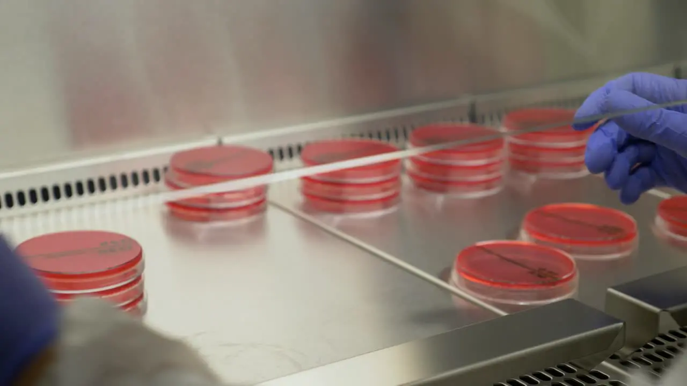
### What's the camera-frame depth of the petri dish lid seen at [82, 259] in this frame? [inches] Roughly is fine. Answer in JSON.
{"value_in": 37}

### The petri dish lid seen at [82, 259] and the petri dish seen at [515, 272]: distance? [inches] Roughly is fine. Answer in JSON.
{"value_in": 13}

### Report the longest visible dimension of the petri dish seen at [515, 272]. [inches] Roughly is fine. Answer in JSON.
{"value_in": 4}

